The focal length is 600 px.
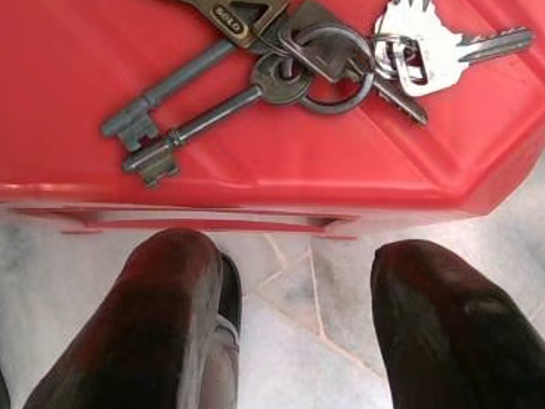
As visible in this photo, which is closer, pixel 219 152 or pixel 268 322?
pixel 219 152

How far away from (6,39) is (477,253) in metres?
0.567

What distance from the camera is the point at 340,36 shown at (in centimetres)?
18.1

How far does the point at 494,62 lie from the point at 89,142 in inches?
5.15

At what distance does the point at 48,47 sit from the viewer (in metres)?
0.179

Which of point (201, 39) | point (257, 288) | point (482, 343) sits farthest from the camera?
point (257, 288)

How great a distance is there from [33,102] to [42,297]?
488mm

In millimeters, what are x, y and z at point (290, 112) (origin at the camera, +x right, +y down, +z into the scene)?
(5, -29, 193)

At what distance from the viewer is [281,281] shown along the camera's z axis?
2.075 ft

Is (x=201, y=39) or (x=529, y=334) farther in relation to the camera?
(x=201, y=39)

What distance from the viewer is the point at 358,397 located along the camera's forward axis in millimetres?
642

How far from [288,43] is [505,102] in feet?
0.247

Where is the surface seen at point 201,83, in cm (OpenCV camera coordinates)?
(-2.3, -3.8, 18.8)

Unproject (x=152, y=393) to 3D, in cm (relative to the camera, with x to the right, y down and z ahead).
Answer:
(-1.2, 1.9, 5.9)

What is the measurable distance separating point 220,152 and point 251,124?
13 millimetres

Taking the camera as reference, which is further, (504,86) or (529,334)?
(504,86)

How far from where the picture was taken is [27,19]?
178mm

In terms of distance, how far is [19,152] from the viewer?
0.182m

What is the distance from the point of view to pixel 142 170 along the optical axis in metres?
0.187

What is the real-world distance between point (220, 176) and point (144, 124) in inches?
1.16

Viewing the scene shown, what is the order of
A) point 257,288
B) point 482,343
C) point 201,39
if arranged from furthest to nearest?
point 257,288 > point 201,39 > point 482,343

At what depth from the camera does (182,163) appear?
7.58 inches

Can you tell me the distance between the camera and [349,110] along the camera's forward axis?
0.190m
